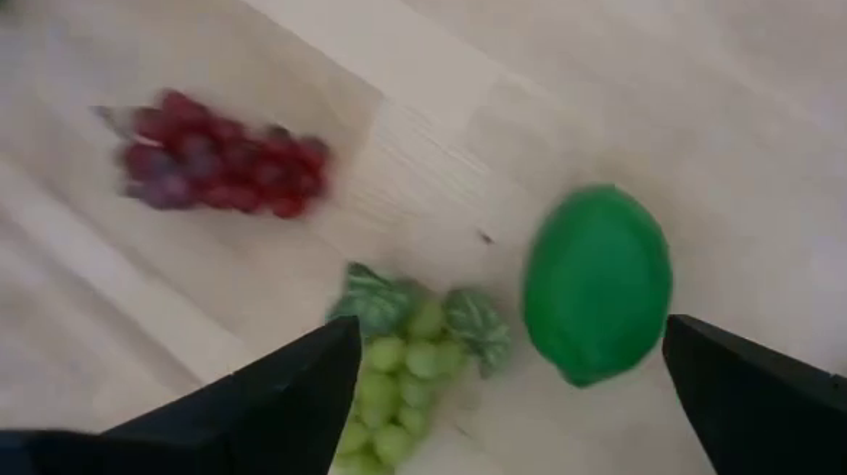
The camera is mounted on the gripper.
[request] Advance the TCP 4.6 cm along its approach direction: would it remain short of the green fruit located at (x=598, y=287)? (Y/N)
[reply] Y
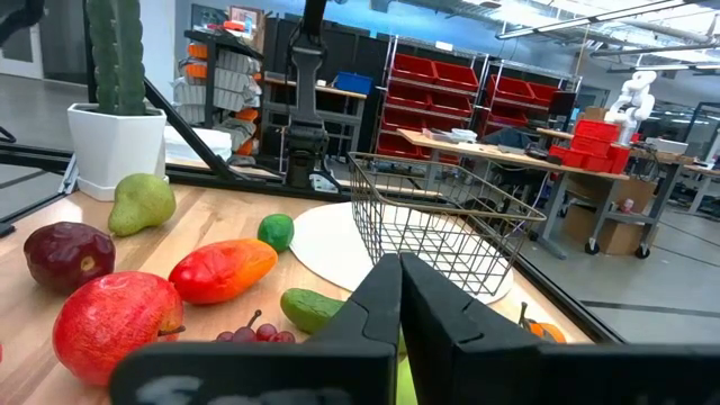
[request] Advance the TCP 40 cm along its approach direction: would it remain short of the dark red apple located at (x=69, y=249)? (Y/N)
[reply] N
